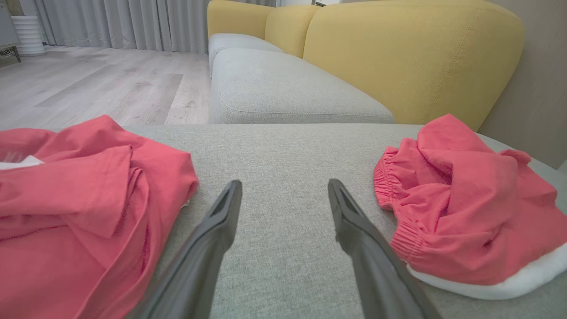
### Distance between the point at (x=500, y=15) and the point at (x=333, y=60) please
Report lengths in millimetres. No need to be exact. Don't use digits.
six hundred eighty-three millimetres

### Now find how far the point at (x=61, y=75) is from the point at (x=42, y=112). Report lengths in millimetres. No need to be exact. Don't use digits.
eight hundred twelve millimetres

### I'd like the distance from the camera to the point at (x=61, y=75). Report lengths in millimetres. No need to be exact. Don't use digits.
one thousand five hundred ninety-one millimetres

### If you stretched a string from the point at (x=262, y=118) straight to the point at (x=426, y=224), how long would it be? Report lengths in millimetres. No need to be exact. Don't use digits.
four hundred thirty-one millimetres

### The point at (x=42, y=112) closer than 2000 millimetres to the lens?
yes

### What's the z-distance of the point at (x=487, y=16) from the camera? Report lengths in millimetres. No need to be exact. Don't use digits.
five hundred thirty-seven millimetres

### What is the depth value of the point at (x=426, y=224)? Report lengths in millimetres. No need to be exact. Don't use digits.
one hundred eighty-five millimetres

